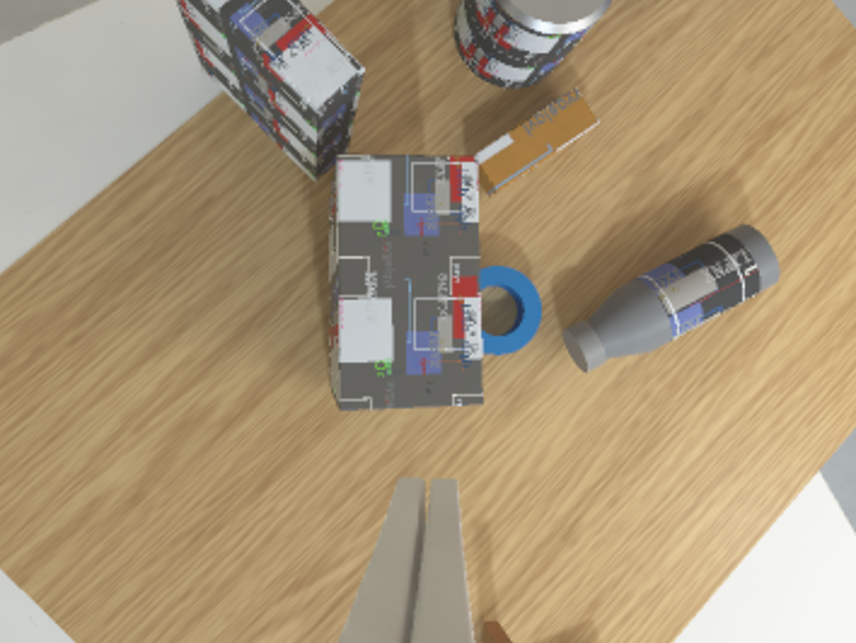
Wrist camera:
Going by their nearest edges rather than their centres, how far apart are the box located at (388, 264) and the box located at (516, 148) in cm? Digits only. 3.5
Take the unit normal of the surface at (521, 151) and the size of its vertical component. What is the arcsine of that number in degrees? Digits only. 90
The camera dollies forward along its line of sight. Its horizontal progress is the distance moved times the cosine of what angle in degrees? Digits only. 82
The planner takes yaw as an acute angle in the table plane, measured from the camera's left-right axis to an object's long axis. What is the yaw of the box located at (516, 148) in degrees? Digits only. 35
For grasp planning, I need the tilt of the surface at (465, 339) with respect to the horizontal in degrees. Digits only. 0
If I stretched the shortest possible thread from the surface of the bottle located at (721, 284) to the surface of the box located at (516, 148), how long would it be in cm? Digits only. 9.2
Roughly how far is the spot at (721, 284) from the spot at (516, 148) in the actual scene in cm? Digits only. 15.1
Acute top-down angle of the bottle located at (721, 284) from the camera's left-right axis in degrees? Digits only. 26
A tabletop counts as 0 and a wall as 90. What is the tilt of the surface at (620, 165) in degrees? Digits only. 0
